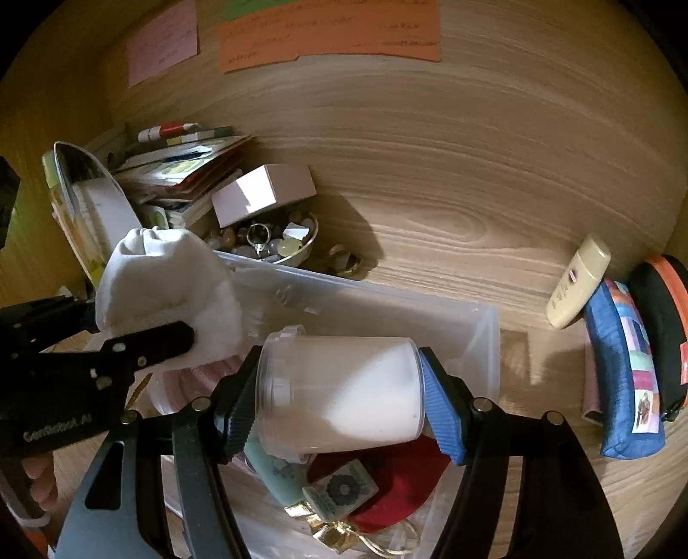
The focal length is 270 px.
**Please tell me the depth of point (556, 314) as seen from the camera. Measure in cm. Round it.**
21 centimetres

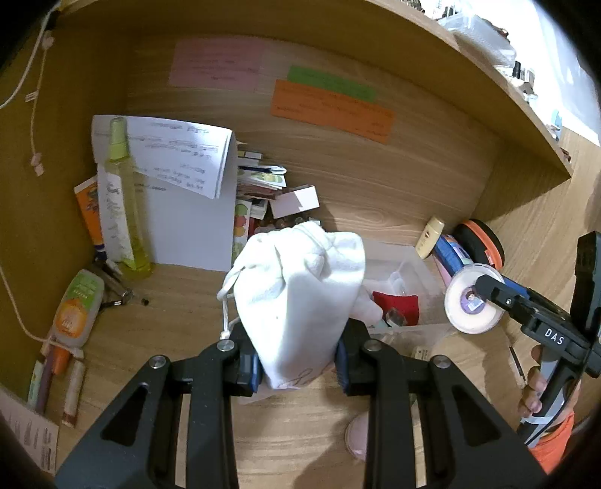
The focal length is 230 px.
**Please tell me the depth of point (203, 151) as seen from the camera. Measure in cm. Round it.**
19 centimetres

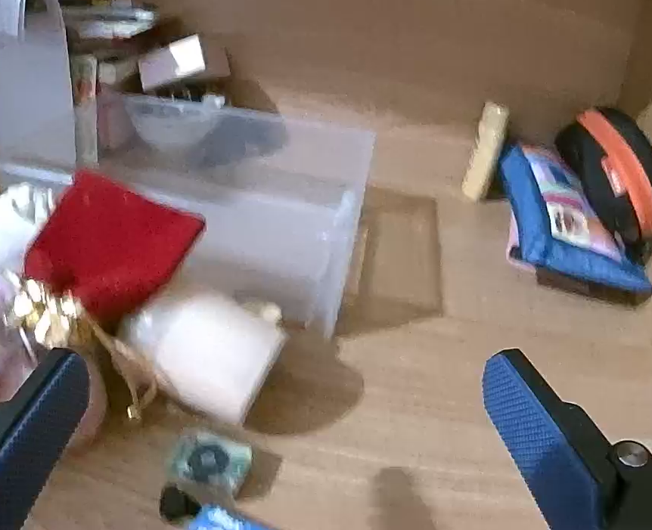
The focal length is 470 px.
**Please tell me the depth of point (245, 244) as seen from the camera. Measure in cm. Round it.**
35 centimetres

